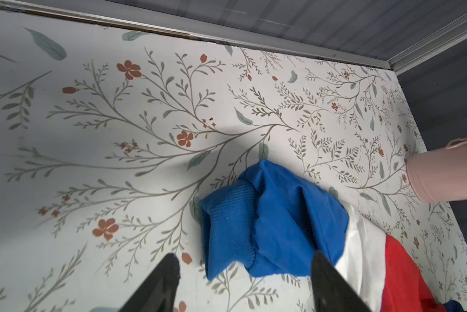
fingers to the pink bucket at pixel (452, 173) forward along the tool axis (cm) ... 23.8
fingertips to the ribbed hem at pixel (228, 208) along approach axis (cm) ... 6.6
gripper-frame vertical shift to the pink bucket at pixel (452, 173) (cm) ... 12.3 down
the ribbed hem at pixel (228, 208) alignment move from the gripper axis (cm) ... 1.1 to the left, then 3.2 down
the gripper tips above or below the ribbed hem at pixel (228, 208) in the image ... below
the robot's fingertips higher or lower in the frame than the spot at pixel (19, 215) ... lower
